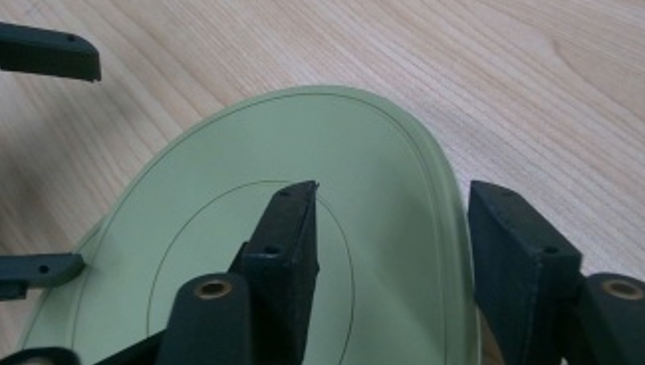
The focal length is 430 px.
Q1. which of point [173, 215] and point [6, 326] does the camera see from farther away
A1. Point [6, 326]

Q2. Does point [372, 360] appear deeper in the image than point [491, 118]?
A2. No

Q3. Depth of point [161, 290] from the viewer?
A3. 15.5 centimetres

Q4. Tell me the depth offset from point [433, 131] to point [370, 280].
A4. -5.0 centimetres

